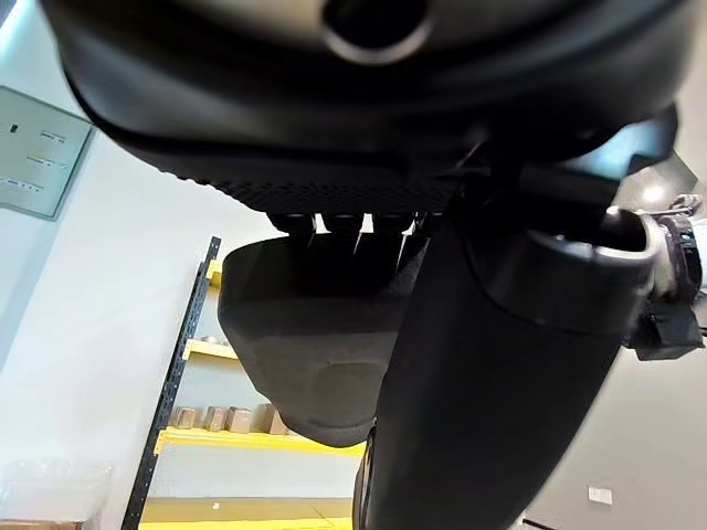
As seen in the photo, which lies farther from the camera: the surface at (418, 466) or the surface at (641, 220)?
1. the surface at (641, 220)
2. the surface at (418, 466)
2
As seen in the photo, which lies farther from the camera: the surface at (555, 283) or the surface at (400, 495)?
1. the surface at (555, 283)
2. the surface at (400, 495)
2
How far does the camera sit from the surface at (614, 213)?
1. 3.2cm
2. 6.1cm
3. 11.6cm
4. 22.0cm
2
So how far away from us is the surface at (484, 254) in this picture?
1. 15.3cm
2. 9.7cm
3. 24.2cm
4. 6.1cm
4
What's the depth to the surface at (423, 286)?
1. 19.8cm
2. 7.6cm
3. 31.9cm
4. 12.2cm
2
how far away is the surface at (484, 254) from the surface at (400, 495)
1. 6.8cm
2. 2.0cm
3. 3.7cm
4. 12.5cm
1
